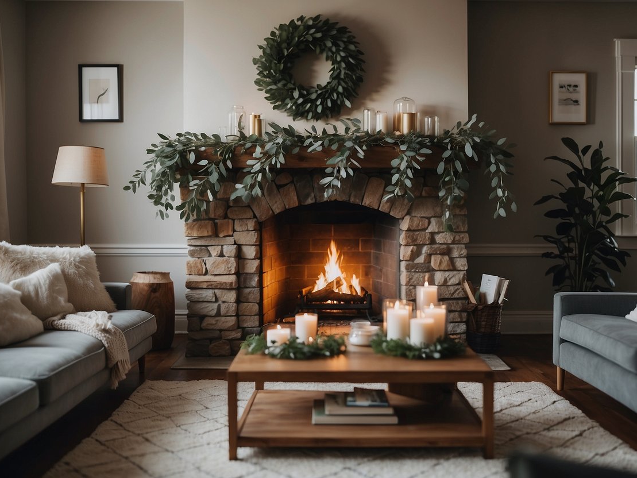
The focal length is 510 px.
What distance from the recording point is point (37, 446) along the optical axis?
6.61 feet

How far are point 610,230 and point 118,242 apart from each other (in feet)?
12.6

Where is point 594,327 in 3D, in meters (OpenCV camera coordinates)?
(1.29, 0.41, 2.38)

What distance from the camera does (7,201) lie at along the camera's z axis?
3721 mm

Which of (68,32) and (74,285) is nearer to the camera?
(74,285)

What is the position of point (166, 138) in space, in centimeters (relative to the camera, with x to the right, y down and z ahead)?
(-97, -64, 325)

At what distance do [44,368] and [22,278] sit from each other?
799mm

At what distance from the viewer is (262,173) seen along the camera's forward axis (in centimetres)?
308

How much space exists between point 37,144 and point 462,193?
3.23m

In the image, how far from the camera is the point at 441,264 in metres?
3.40

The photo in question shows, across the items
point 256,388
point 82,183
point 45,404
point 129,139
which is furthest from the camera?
point 129,139

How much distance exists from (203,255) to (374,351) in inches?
68.9

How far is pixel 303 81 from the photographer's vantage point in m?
3.41

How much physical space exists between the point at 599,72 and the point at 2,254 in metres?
4.27

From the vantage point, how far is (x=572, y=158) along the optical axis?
398cm

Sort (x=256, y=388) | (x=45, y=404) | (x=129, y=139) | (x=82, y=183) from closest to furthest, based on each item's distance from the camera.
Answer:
(x=45, y=404), (x=256, y=388), (x=82, y=183), (x=129, y=139)

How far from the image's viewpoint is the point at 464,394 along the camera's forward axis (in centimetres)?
260

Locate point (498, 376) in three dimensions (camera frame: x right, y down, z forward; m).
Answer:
(1.05, 0.80, 2.97)

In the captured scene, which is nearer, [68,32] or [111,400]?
[111,400]

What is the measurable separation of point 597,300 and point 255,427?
191cm

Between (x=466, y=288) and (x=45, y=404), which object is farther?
(x=466, y=288)

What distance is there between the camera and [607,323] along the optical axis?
2393mm

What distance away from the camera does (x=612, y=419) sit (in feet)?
7.62
